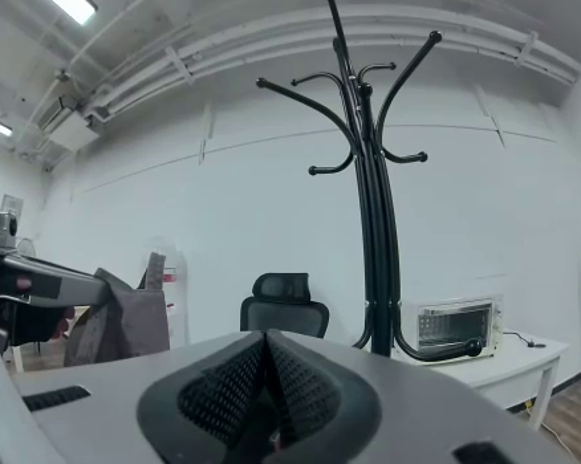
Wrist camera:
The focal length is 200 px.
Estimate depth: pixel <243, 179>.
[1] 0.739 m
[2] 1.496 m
2
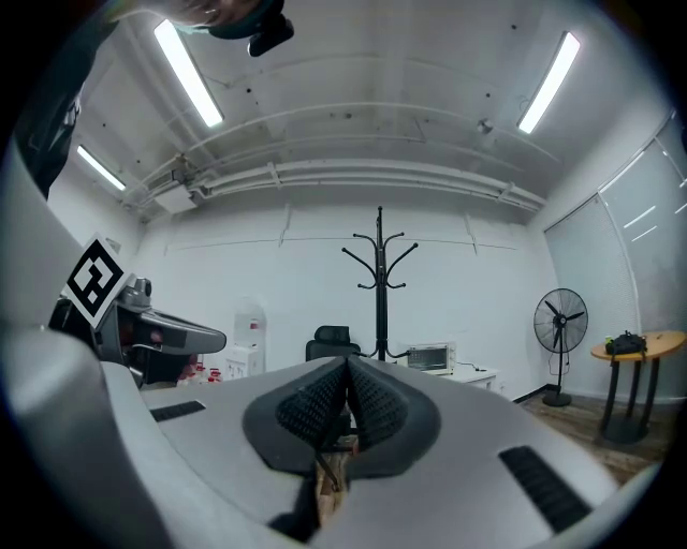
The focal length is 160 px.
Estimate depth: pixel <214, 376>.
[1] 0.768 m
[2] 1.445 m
2
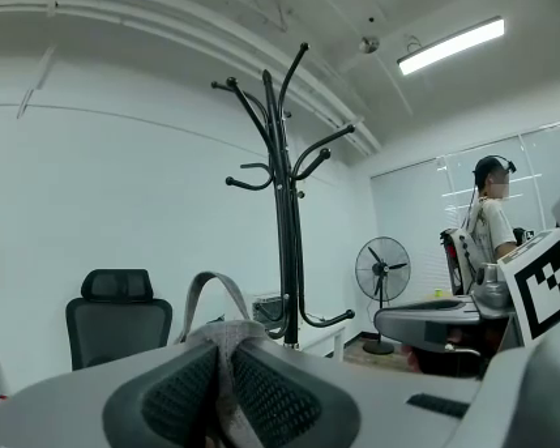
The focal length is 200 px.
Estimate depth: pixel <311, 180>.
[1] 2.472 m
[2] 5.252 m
1
